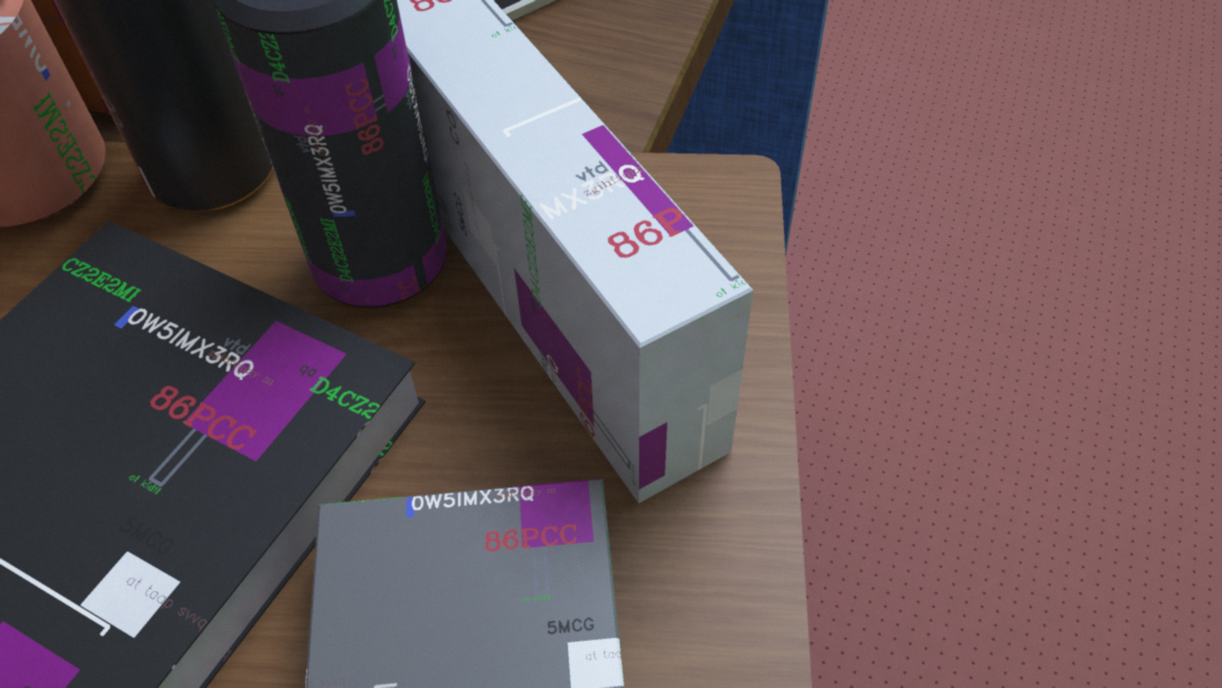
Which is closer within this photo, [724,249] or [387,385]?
[387,385]

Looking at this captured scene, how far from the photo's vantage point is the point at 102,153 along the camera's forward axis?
461 mm

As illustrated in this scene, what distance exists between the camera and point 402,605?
0.32 meters

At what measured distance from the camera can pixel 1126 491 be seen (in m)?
1.29

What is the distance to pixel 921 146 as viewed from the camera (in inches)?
64.58

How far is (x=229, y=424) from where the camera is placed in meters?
0.36

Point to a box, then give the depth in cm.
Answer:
[579,246], 31.9 cm

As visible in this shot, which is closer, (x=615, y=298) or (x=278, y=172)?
(x=615, y=298)

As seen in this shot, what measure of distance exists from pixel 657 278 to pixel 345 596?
0.424 ft

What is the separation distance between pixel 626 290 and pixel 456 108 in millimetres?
93

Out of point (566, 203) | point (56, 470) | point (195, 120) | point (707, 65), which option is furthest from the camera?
point (707, 65)

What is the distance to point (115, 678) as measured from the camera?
31.1 centimetres

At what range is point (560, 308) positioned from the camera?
34.7 cm

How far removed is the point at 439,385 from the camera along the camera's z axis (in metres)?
0.40

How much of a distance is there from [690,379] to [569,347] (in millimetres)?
50

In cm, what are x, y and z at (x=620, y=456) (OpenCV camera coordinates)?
(0.3, 3.7, 36.2)

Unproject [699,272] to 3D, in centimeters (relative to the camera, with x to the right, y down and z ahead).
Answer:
(2.5, -2.0, 31.2)

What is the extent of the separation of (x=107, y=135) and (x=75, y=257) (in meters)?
0.10
